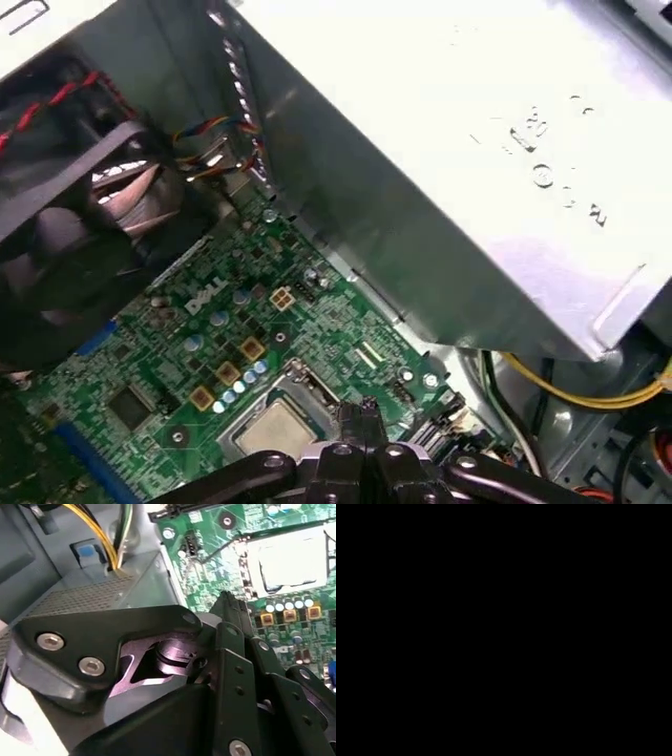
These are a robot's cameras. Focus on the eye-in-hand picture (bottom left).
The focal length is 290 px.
How wide must the gripper open to fit around the small square cpu at pixel [292, 559], in cm? A rough figure will do. Answer: It's about 6 cm across.
